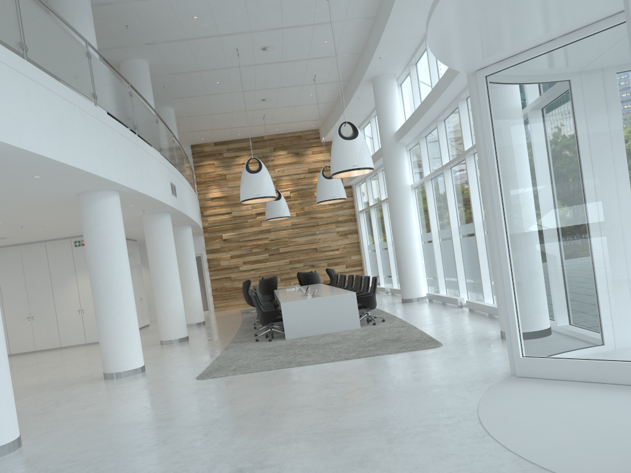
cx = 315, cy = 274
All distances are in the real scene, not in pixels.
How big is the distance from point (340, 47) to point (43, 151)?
30.7 feet

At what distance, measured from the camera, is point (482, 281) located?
10.8 meters

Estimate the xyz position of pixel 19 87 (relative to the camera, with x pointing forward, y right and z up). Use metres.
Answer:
(6.01, -3.26, 2.06)

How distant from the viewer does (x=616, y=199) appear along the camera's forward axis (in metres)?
4.69

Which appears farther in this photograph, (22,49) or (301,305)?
(301,305)

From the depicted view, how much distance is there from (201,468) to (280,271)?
17.8 meters

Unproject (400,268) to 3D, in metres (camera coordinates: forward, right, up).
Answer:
(14.85, 2.30, 0.15)

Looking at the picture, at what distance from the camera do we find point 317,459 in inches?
159

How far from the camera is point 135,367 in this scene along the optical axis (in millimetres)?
9082

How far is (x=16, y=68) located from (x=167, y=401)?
4162 millimetres

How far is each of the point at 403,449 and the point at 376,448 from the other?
0.21m

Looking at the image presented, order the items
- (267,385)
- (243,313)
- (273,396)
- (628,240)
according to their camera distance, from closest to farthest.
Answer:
(628,240) < (273,396) < (267,385) < (243,313)

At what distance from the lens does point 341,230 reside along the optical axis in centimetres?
2205

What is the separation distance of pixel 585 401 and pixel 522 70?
306 centimetres

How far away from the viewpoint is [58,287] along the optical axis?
50.5ft

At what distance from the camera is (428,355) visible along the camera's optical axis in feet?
23.9

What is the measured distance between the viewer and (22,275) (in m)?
15.4

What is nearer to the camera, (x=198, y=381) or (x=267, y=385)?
(x=267, y=385)

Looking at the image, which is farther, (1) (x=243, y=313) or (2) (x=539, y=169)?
(1) (x=243, y=313)

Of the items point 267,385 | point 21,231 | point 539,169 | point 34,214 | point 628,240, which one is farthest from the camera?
point 21,231

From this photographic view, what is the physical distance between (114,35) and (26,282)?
7.64 m

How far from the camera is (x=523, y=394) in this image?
194 inches

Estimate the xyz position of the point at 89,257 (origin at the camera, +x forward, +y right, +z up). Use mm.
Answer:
(8979, -3711, 273)
